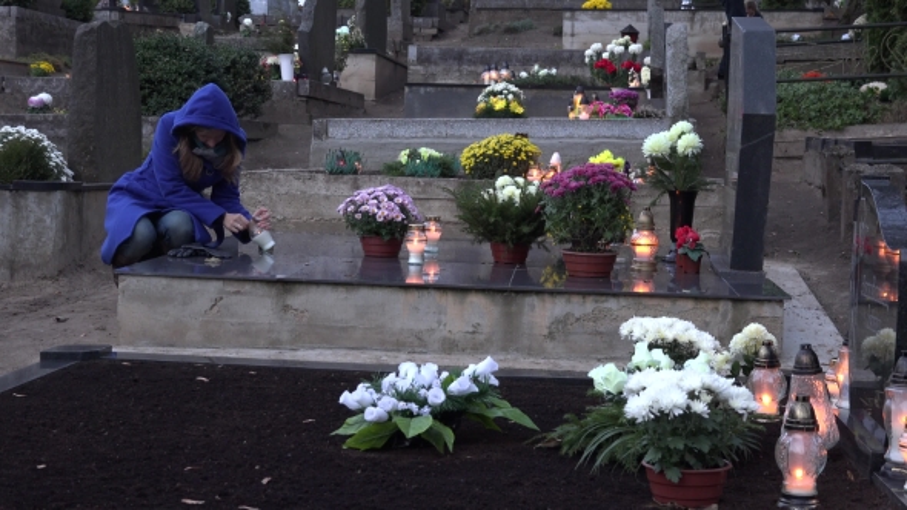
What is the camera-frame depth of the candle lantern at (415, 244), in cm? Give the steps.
Edges: (415, 223), (415, 264)
True size parallel to the image plane ~ 27.5 cm
Size in the image = 264 - 223 = 41 px
Focal length ~ 1280 px
Depth = focal length * true size / size in the image = 1280 * 27.5 / 41 = 858.5 cm
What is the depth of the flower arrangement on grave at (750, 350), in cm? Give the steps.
Edges: (731, 373), (774, 335)
True size parallel to the image plane ~ 25.3 cm
Size in the image = sqrt((774 - 731)**2 + (373 - 335)**2) = 57 px
Depth = focal length * true size / size in the image = 1280 * 25.3 / 57 = 568.1 cm
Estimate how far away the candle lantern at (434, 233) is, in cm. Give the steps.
Edges: (432, 216), (433, 255)
True size parallel to the image plane ~ 27.3 cm
Size in the image = sqrt((433 - 432)**2 + (255 - 216)**2) = 39 px
Depth = focal length * true size / size in the image = 1280 * 27.3 / 39 = 896.0 cm
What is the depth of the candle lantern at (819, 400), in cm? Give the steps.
Edges: (800, 344), (827, 450)
True size parallel to the image plane ~ 39.3 cm
Size in the image = sqrt((827 - 800)**2 + (450 - 344)**2) = 109 px
Depth = focal length * true size / size in the image = 1280 * 39.3 / 109 = 461.5 cm
